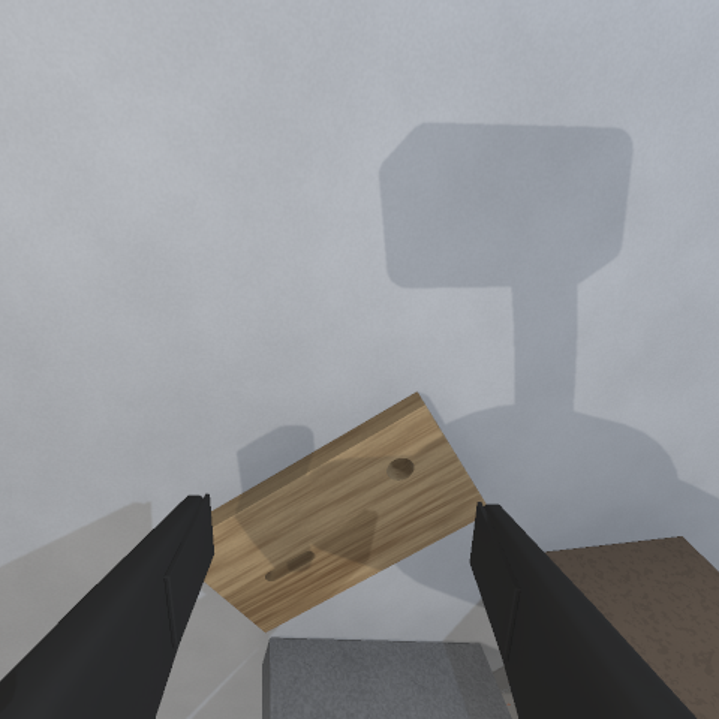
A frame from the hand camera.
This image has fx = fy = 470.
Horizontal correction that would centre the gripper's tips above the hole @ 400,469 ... 2.1 centimetres
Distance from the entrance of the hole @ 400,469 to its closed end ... 0.6 centimetres
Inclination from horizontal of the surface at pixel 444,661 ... 90°
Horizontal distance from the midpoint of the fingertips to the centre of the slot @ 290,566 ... 4.1 centimetres
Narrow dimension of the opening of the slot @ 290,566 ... 0.5 centimetres
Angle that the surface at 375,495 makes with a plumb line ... 90°
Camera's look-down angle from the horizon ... 62°
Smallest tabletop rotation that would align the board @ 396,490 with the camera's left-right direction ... 30°
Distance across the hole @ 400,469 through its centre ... 0.8 centimetres
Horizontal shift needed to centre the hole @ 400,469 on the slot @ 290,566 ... 4.9 centimetres
